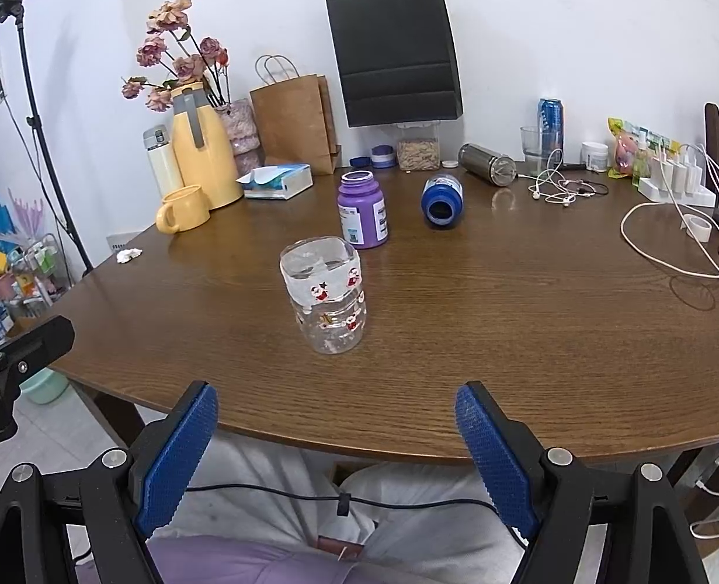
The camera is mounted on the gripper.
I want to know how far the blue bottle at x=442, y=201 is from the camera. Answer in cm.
Somewhere near 48.6 cm.
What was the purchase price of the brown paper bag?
The photograph cannot show its price.
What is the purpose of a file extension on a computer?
A file extension indicates the format of a file and helps the system determine which program should open it.
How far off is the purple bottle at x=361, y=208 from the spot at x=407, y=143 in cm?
Around 40.3 cm.
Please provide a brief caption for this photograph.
Brown table with assorted household items
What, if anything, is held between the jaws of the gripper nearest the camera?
Nothing appears to be held, as the blue-padded jaws are open and apart.
